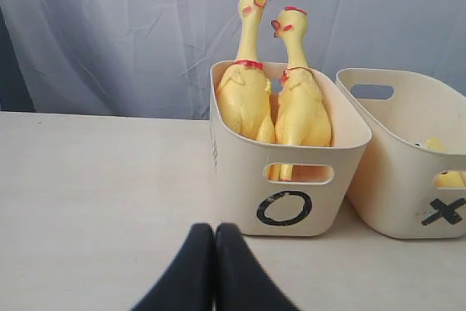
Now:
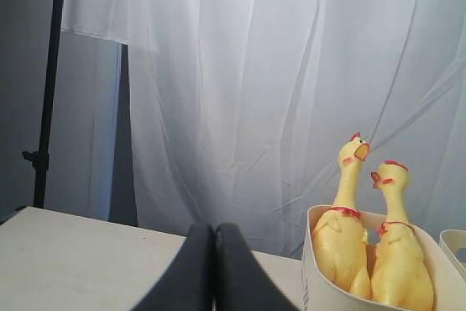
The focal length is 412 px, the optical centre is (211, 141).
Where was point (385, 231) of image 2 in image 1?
[287, 78]
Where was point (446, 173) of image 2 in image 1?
[341, 15]
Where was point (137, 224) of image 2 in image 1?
[34, 109]
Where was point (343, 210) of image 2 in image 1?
[246, 63]
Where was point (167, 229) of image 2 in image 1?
[70, 111]
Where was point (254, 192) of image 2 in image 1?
[157, 59]
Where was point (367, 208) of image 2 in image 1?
[269, 58]
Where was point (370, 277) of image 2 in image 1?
[274, 124]
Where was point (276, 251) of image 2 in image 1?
[187, 116]
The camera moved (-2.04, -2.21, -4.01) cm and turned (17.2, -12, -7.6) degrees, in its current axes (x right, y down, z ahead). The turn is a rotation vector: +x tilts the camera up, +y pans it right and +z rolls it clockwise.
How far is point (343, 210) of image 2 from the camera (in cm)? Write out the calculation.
In image 1: (246, 63)
Lens distortion: small
Corrected for the turn = (246, 63) rotated by (-17.2, 12, 7.6) degrees = (338, 199)
Shift in y = 199 - 210 = -11 px
Pixels from centre = 199 - 141 = 58 px
Depth = (focal length * move down - pixels from centre * move ahead) / shift = (412 * (-2.21) - 58 * (-4.01)) / (-11) = (-910.52 - (-232.58)) / (-11) = -677.94 / (-11) = 61.6 cm
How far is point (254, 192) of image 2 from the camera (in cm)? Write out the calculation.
In image 1: (157, 59)
Lens distortion: small
Corrected for the turn = (157, 59) rotated by (-17.2, 12, 7.6) degrees = (247, 183)
Shift in y = 183 - 192 = -9 px, too small to triangulate
Depth by eye ~ 92.5 cm
